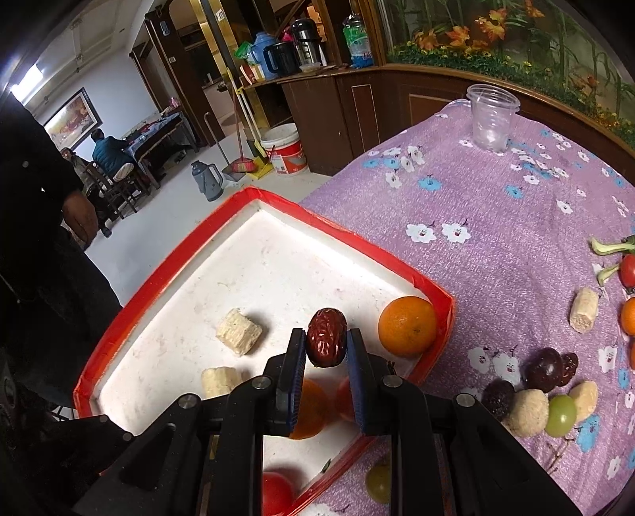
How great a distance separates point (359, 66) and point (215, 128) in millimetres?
2674

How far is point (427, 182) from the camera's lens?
23.5 cm

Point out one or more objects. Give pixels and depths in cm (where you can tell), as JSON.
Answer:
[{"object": "table", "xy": [495, 206], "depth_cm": 19.4}, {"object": "wrinkly red date", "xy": [326, 337], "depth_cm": 11.2}, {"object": "clear plastic cup", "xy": [492, 117]}]

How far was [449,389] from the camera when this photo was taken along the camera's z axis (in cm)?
12.4

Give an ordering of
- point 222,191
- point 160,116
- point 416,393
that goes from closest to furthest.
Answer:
point 416,393, point 222,191, point 160,116

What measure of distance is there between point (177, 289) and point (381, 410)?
206 millimetres

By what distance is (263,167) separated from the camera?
1.853 meters

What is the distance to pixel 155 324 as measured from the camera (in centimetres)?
18.6

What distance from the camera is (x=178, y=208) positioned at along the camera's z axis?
6.623 ft

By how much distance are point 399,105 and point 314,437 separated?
136.4 cm

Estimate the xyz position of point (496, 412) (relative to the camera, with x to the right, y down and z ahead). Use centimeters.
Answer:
(9.8, 7.9, 9.6)

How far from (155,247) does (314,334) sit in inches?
86.72

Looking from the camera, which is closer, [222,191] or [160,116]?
[222,191]

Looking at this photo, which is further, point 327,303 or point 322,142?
point 322,142

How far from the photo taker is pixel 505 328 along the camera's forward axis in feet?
0.438

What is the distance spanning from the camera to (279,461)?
11.7cm

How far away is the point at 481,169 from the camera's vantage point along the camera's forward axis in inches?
9.09

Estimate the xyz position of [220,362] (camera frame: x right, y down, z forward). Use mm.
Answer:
(-75, 64, 158)
